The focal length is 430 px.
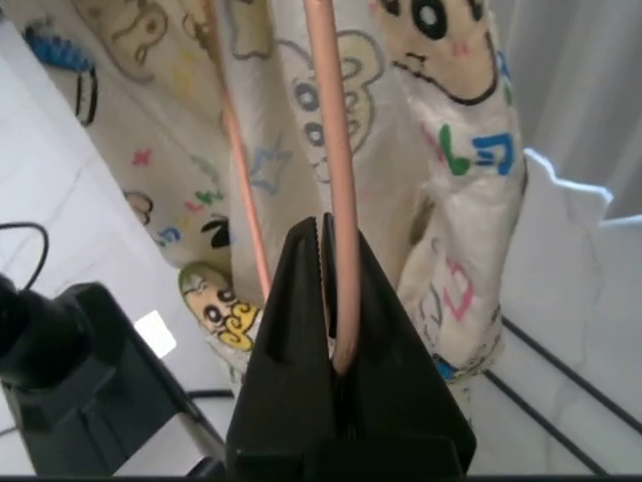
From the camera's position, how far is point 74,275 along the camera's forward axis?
1474mm

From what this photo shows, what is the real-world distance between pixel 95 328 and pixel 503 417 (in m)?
0.957

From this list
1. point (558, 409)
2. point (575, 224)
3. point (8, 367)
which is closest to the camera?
point (8, 367)

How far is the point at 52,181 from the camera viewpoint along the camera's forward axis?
177.0 cm

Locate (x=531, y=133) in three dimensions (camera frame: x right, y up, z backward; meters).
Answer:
(0.665, 0.344, -1.436)

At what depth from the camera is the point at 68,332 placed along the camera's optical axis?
0.423m

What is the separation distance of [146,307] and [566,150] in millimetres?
1401

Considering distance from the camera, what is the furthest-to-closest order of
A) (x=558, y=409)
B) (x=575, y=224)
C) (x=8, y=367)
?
(x=575, y=224) > (x=558, y=409) > (x=8, y=367)

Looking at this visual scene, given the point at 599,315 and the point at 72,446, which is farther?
the point at 599,315

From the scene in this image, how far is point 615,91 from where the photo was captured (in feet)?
3.782

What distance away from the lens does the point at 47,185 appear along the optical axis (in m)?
1.760

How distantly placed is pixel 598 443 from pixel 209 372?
37.72 inches

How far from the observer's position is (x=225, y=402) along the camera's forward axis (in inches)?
45.80

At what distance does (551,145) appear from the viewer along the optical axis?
1412 millimetres

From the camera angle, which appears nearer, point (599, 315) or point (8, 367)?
point (8, 367)

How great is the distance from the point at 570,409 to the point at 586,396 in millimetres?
48

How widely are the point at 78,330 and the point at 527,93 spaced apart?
136.7 cm

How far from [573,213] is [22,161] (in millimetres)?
2220

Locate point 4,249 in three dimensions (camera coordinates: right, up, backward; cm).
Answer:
(-125.2, -3.4, -159.0)

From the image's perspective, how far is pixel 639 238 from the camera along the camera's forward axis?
1.272 meters

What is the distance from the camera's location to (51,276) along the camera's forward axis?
148.5 cm

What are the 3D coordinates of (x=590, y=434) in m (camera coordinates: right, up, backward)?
(0.596, -0.430, -1.008)

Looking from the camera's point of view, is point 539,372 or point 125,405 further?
point 539,372
